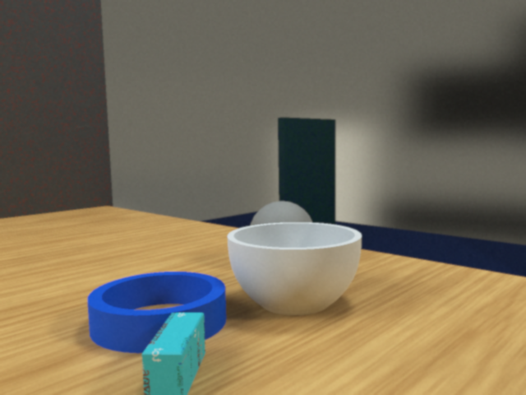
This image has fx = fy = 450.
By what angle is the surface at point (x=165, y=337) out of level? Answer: 0 deg
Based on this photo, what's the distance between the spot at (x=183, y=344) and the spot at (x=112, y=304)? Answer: 126 millimetres
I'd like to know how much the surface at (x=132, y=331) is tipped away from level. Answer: 90 deg
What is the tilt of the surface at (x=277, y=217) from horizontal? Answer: 50 deg
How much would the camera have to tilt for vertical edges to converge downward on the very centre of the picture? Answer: 83 deg
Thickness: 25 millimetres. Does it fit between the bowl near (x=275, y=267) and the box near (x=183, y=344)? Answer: yes
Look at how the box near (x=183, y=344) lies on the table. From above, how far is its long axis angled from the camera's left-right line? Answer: 86 deg
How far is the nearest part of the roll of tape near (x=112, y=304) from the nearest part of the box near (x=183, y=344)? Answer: 5 millimetres
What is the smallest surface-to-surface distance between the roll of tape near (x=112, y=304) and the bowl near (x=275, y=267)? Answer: 11 millimetres
